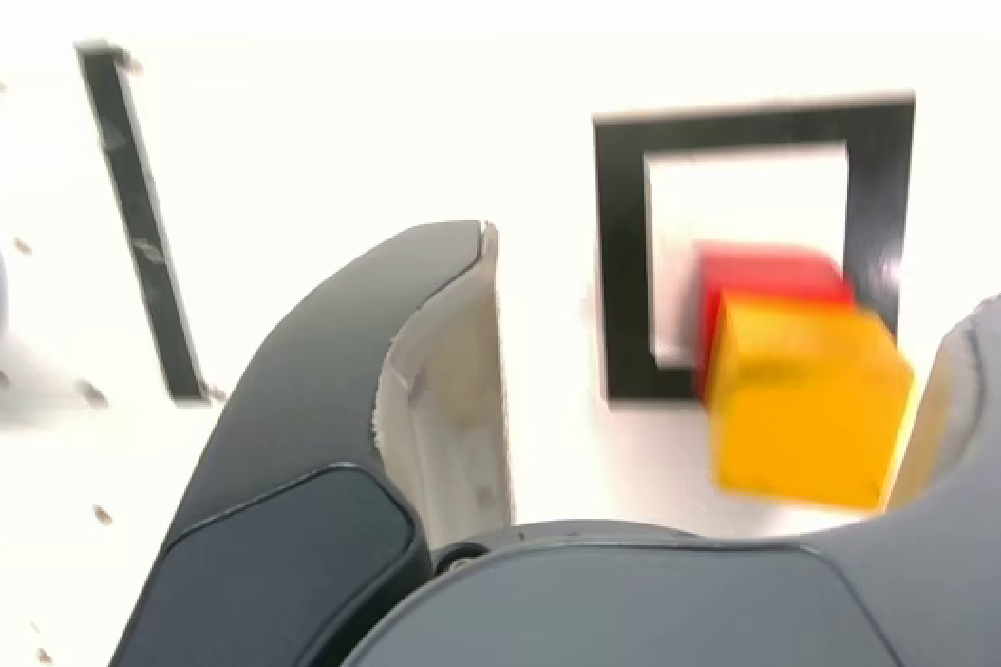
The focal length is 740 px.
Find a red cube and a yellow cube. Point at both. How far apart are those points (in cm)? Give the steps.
Red cube: pixel (793, 274), depth ≈ 22.4 cm
Yellow cube: pixel (810, 392), depth ≈ 17.3 cm
Gap across the image ≈ 3.4 cm
Depth gap = 22.4 − 17.3 = 5.1 cm
Straight-line distance = √(gap across the image² + depth gap²) = √(3.4² + 5.1²) = 6.1 cm
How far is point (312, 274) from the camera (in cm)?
28.5
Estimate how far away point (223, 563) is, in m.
0.067
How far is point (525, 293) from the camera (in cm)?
26.9
